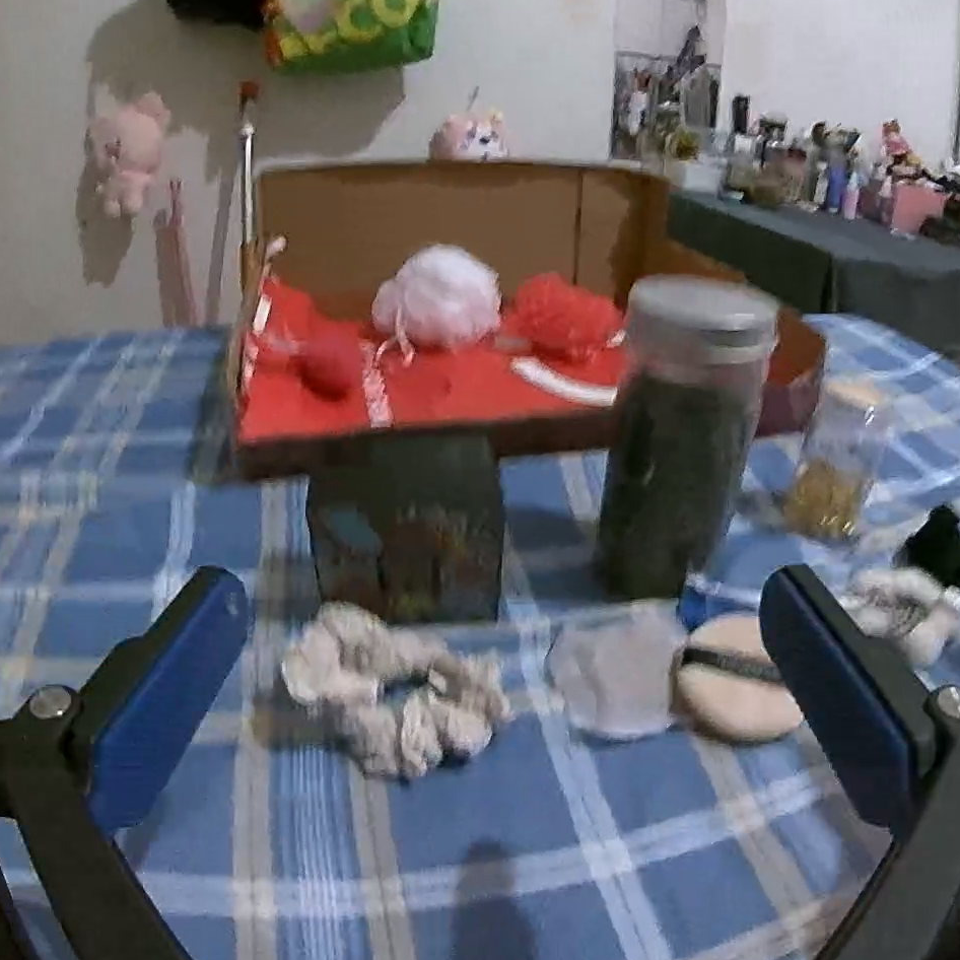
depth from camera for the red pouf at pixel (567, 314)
~46.0 centimeters
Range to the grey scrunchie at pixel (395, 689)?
~19.3 centimeters
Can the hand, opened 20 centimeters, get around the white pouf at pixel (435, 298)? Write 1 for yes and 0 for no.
1
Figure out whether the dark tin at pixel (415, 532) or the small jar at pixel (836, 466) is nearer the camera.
the dark tin
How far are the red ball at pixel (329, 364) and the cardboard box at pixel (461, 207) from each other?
~21.2 centimeters
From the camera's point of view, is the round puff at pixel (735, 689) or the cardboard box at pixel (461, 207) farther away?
the cardboard box
